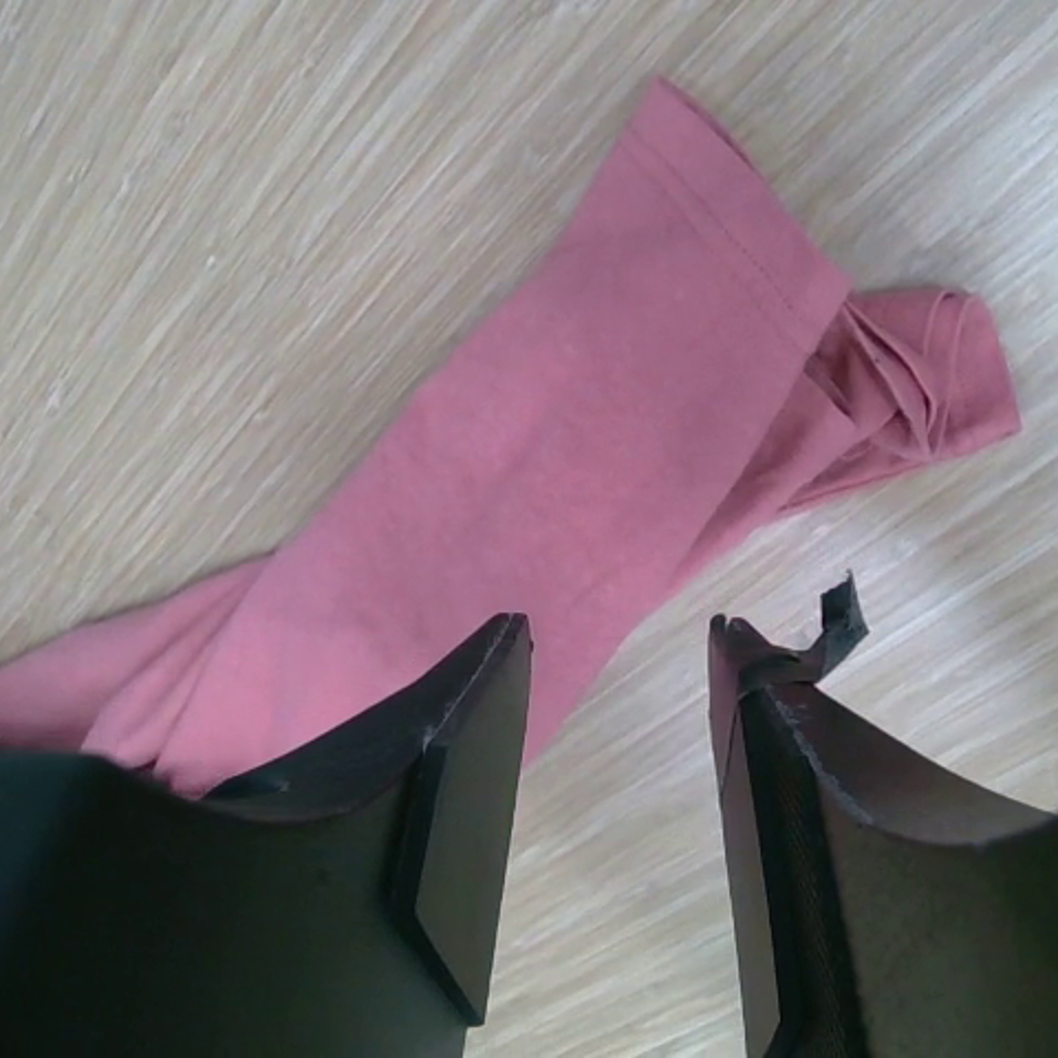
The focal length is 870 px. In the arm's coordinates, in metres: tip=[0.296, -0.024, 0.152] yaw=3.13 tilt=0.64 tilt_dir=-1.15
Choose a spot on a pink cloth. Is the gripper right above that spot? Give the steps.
Pink cloth: at (684, 384)
Going straight down, the gripper lands at: (727, 492)
Error right in the image ≈ -0.012 m
Error up in the image ≈ 0.030 m
Image right, in the arm's axes = (cos(yaw), sin(yaw)) = (cos(3.13), sin(3.13)) = (-1.000, 0.012)
Image up, in the arm's axes = (-sin(yaw), cos(yaw)) = (-0.012, -1.000)
Move = error right * image right + error up * image up = -0.012 * (-1.000, 0.012) + 0.030 * (-0.012, -1.000) = (0.012, -0.030) m
Goal = tip + move = (0.296, -0.024) + (0.012, -0.030) = (0.308, -0.054) m
Distance to move = sqrt(0.012^2 + (-0.030)^2) = 0.032 m
Lined up (within 0.02 m)? 0.032 >= 0.02, so no
